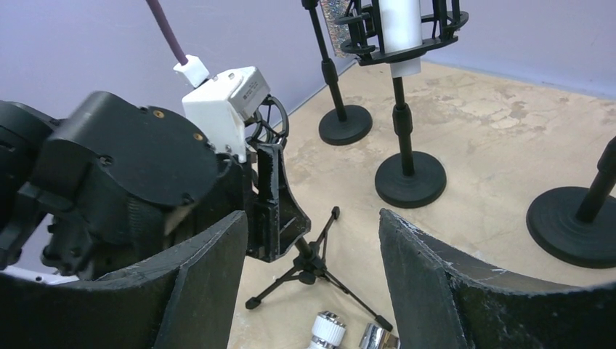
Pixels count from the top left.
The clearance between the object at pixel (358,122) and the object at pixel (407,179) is 4 inches.
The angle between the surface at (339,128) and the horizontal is 5 deg.
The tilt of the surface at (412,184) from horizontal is 5 deg.
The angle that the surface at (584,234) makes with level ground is 4 deg.
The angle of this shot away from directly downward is 46 deg.
